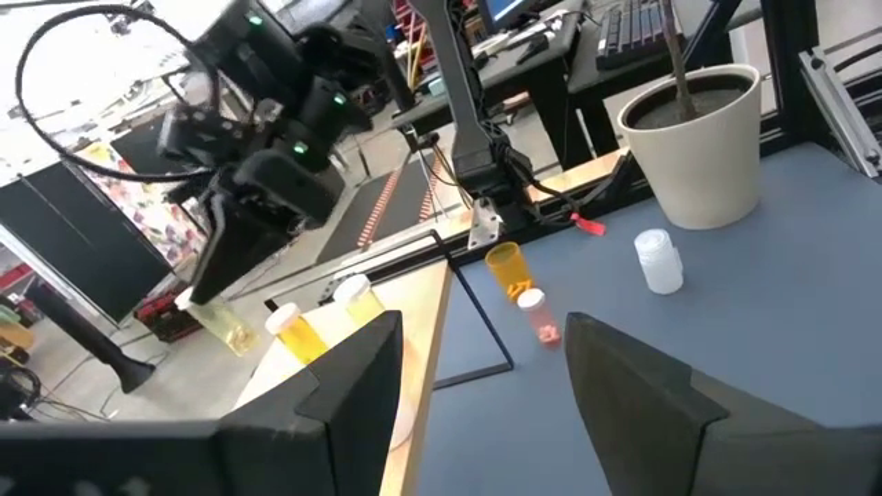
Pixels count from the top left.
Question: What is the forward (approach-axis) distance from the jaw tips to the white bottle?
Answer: Approx. 11.9 inches

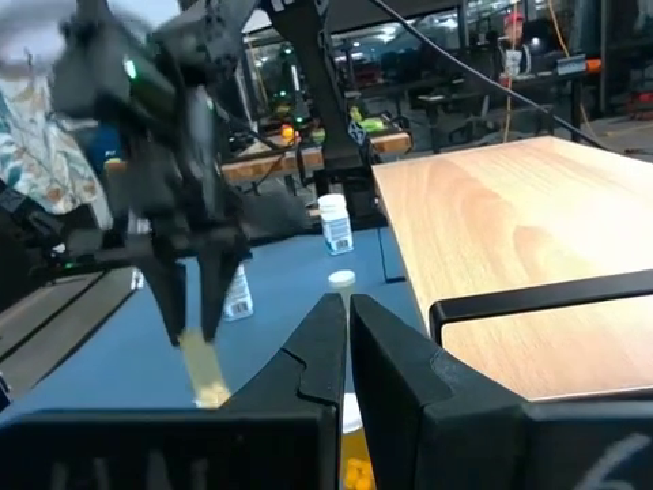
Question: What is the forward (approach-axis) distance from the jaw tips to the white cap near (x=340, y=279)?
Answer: Approx. 11.9 inches

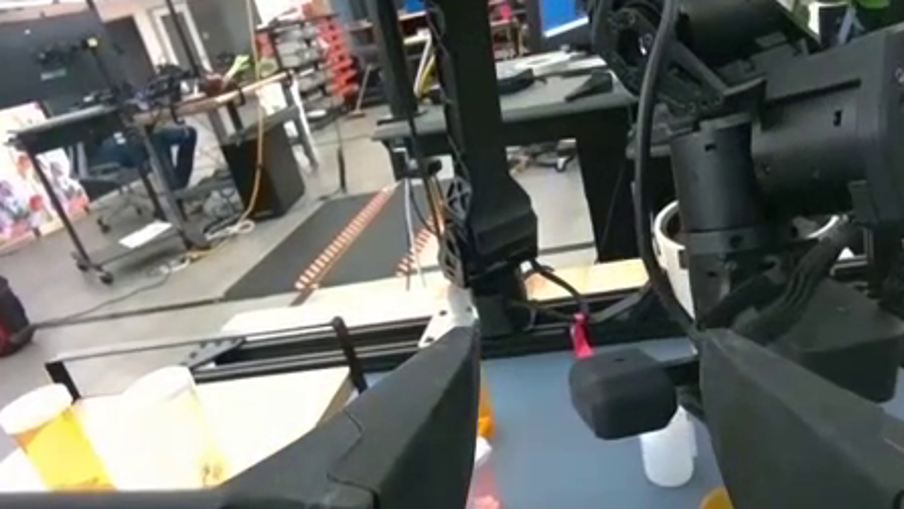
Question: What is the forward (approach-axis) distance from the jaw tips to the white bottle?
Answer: Approx. 10.4 inches

